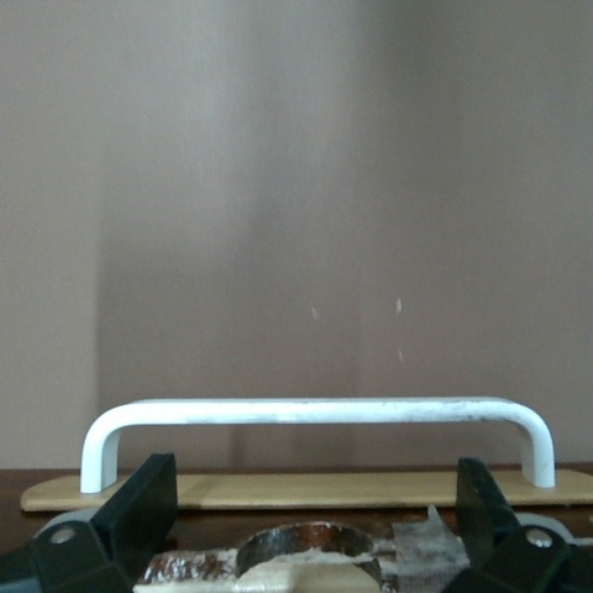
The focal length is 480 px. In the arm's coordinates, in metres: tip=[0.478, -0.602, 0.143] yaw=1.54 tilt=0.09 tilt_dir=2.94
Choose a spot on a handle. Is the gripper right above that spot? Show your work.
Handle: at (316, 409)
Spot straight below the gripper: (327, 397)
Error right in the image ≈ -0.001 m
Error up in the image ≈ 0.018 m, ignoring height (the point only appears below the landing spot because of the viewpoint)
Image right, in the arm's axes = (cos(yaw), sin(yaw)) = (cos(1.54), sin(1.54)) = (0.031, 1.000)
Image up, in the arm's axes = (-sin(yaw), cos(yaw)) = (-1.000, 0.031)
Move = error right × image right + error up × image up = -0.001 × (0.031, 1.000) + 0.018 × (-1.000, 0.031) = (-0.018, 0.000) m
New position = tip + move = (0.478, -0.602) + (-0.018, 0.000) = (0.460, -0.602) m
Distance to move = √((-0.018)² + 0.000²) = 0.018 m
Lined up (within 0.02 m)? 0.018 < 0.02, so yes
